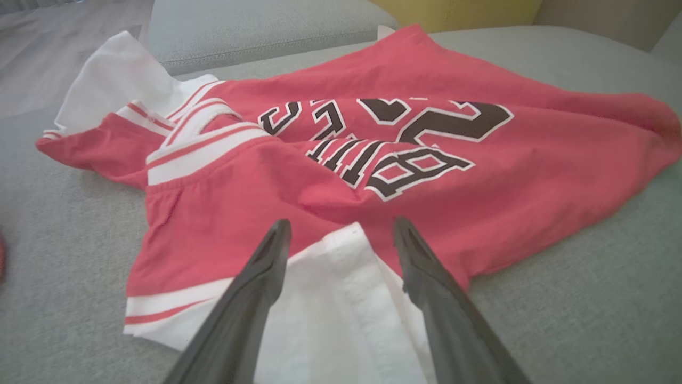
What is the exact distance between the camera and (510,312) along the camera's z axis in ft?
0.433

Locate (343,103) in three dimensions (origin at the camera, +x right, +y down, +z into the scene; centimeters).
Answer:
(0.2, -7.4, 19.4)

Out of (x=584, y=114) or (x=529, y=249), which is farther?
(x=584, y=114)

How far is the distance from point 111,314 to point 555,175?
0.898 feet

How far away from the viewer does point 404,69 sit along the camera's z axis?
9.25 inches

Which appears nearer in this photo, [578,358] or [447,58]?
[578,358]

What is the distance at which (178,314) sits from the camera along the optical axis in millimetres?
118

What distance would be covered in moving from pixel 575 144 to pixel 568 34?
400 millimetres

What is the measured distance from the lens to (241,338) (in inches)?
2.48

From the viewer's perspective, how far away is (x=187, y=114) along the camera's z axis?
153 millimetres

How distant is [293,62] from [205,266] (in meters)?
0.272

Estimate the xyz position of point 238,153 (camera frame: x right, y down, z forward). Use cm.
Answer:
(-5.2, -2.6, 13.3)

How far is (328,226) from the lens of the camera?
131 mm

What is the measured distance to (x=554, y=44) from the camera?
0.362 meters

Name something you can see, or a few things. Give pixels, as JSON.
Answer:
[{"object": "white sleeve", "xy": [341, 298]}]

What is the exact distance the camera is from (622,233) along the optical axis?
0.526ft

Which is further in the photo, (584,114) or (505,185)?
(584,114)
